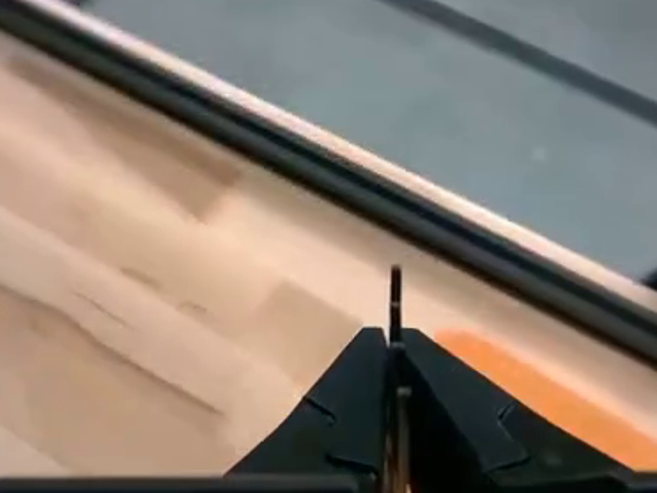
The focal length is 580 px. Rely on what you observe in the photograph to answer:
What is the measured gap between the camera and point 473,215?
0.313 meters

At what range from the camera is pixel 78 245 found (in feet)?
1.037

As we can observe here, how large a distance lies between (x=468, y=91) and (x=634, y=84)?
18.05 inches

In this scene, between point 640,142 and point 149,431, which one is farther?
point 640,142

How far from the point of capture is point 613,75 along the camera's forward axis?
1.530m

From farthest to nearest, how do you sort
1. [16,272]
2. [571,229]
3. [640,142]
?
[640,142], [571,229], [16,272]

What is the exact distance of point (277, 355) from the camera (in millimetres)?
290

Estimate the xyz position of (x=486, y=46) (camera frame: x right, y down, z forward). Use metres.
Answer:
(0.429, -0.541, 1.566)

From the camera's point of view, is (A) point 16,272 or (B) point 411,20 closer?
(A) point 16,272

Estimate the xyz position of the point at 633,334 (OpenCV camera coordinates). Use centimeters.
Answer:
(15.3, 4.4, 28.2)

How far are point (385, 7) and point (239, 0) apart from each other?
0.403 metres

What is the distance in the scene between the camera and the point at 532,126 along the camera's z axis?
144.1 cm

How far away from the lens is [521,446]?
63 mm

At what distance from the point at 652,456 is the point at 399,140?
119.4 cm

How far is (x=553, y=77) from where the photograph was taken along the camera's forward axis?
152.1cm

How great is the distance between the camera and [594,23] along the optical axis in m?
1.622

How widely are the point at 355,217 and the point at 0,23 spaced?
26.9 cm

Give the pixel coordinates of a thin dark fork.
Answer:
[397, 302]
